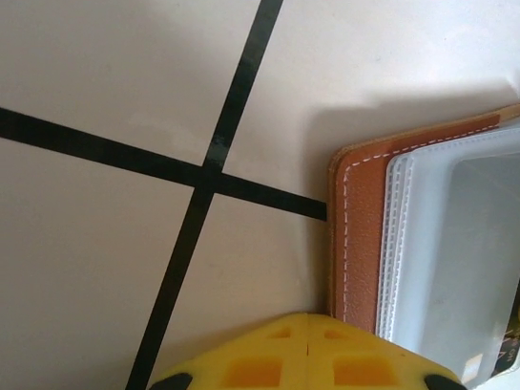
The TCP reaches the brown card holder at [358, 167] after a tool-frame translation of 0.010 m to the right, 0.043 m up and 0.002 m forward.
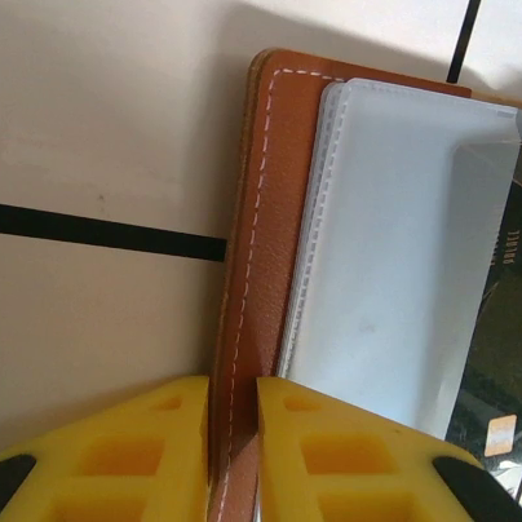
The TCP reaches the brown card holder at [287, 82] after a tool-frame translation of 0.008 m to the right, 0.056 m up and 0.010 m forward.
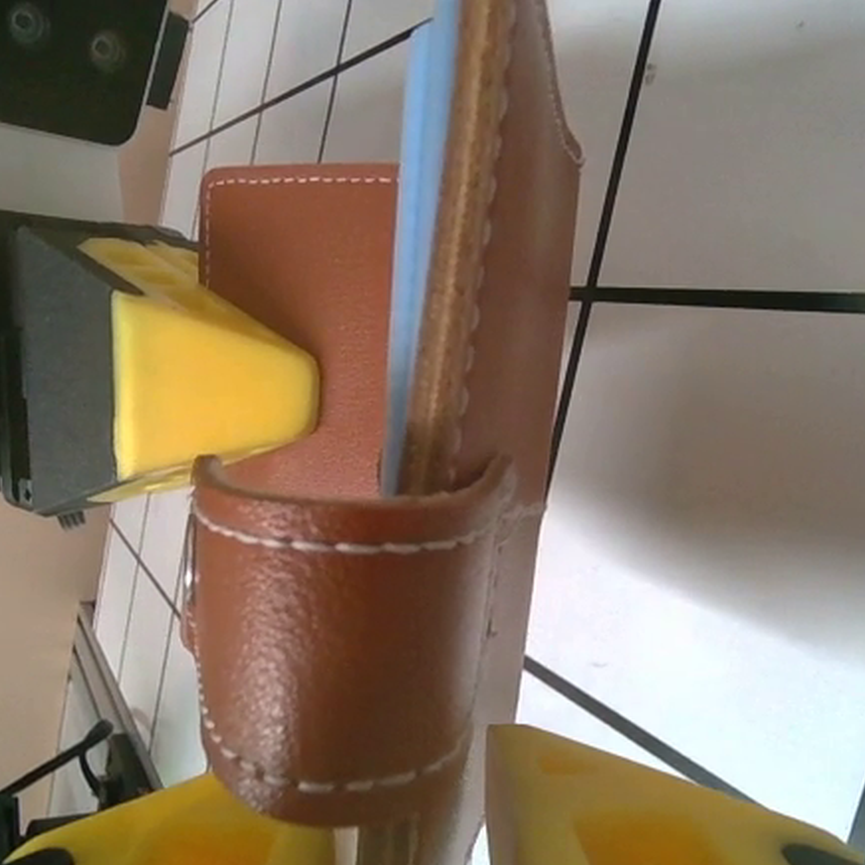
The TCP reaches the card holder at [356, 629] after a tool-frame translation of 0.005 m to the left, 0.039 m up and 0.025 m back.
